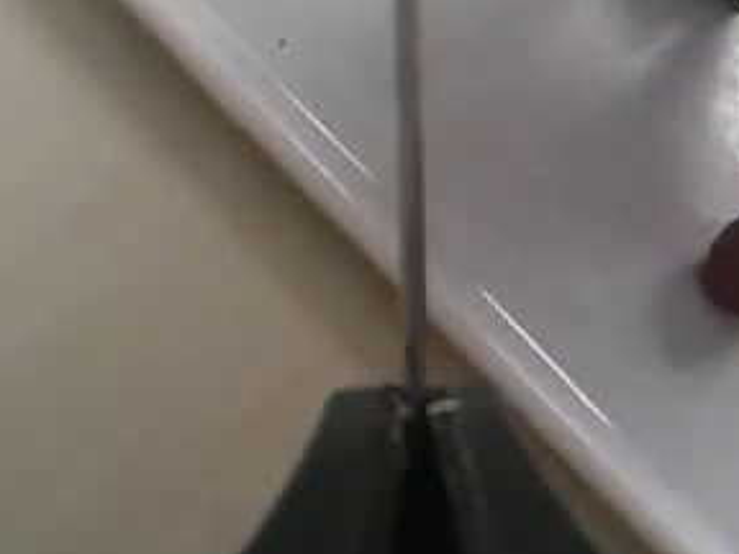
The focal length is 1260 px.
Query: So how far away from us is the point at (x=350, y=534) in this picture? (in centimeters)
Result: Maybe 9.1 centimeters.
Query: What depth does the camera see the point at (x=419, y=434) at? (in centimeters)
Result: The camera is 10.6 centimeters from the point at (x=419, y=434).
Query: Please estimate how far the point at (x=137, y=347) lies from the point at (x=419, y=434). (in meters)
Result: I'd say 0.156 meters.
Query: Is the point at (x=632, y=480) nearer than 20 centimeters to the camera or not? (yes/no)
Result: no
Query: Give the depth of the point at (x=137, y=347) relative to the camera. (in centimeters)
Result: It's roughly 25.4 centimeters from the lens.
